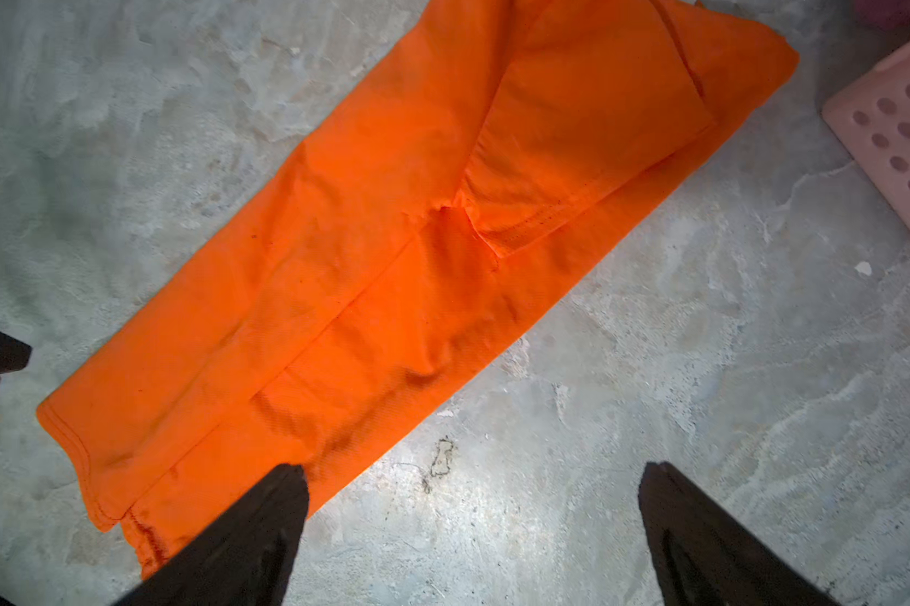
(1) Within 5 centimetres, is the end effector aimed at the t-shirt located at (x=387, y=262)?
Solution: no
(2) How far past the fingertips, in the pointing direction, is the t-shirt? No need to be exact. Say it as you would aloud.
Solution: seventeen centimetres
